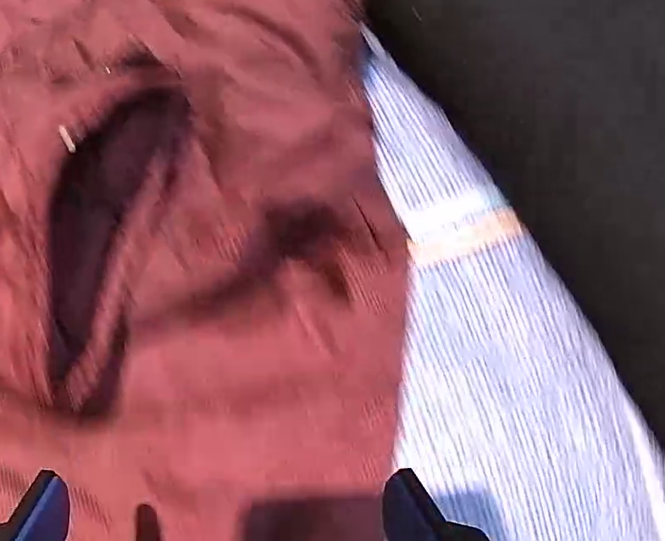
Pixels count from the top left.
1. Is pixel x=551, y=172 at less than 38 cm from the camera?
Yes
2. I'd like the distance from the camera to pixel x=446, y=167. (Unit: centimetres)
Approximately 23.3 cm
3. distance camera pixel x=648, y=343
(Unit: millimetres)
Approximately 175 mm
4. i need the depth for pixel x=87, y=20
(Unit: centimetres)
Approximately 22.7 cm
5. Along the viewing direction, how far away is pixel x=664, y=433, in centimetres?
Approximately 17.2 cm
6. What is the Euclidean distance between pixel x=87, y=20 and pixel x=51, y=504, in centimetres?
Approximately 23.8 cm
